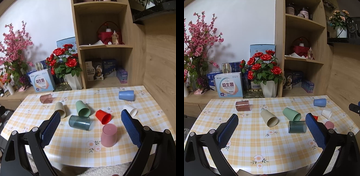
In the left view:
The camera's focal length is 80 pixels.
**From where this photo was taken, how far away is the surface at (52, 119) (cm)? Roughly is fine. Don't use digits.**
Nine centimetres

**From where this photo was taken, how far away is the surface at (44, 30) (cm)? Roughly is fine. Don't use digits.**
Seventy-seven centimetres

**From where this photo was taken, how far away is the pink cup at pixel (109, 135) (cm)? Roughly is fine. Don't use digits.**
Twenty-four centimetres

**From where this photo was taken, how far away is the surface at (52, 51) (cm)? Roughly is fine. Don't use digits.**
Ninety-two centimetres

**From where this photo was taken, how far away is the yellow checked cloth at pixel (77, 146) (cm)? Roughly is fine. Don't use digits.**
Thirty-one centimetres

